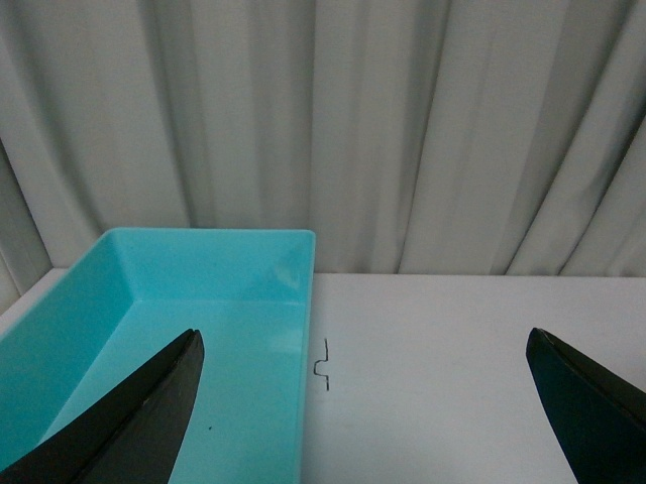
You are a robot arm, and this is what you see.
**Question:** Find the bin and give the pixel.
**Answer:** column 202, row 235

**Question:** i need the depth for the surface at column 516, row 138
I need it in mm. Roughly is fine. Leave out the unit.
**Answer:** 450

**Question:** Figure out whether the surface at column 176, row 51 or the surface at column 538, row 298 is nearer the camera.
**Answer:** surface at column 176, row 51

